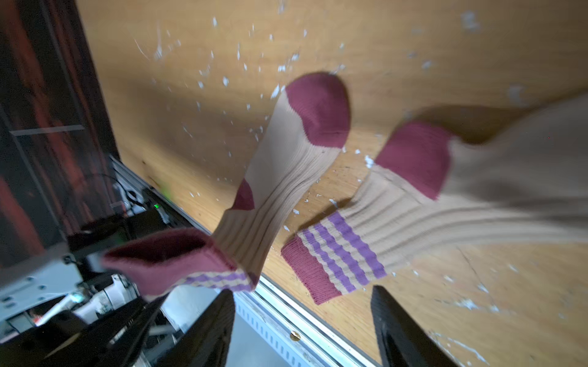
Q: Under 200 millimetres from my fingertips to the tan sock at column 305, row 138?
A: Yes
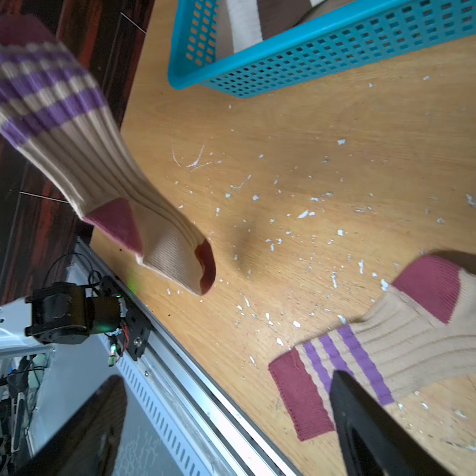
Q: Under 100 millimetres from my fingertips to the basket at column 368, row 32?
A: No
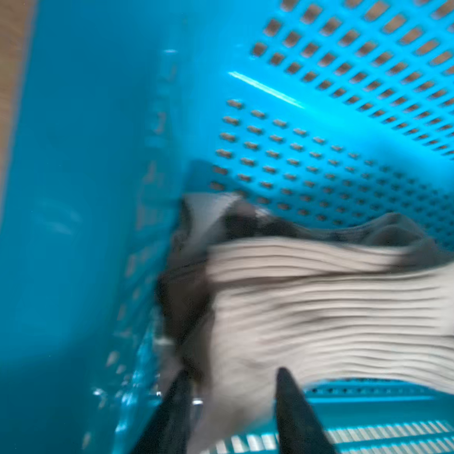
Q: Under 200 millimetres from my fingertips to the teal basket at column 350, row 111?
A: Yes
